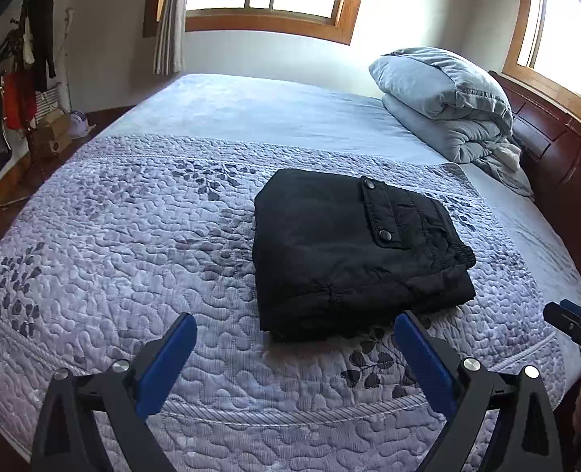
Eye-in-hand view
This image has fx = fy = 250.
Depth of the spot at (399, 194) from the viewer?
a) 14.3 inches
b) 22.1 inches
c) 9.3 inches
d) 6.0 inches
a)

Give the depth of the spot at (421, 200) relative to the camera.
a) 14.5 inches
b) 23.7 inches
a)

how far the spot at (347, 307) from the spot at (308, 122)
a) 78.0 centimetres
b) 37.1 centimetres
a)

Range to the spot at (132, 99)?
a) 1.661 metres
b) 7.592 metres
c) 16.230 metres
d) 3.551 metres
a)

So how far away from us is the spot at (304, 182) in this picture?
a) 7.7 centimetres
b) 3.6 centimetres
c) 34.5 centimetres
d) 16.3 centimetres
c)

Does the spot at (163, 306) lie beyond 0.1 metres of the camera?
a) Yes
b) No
a)

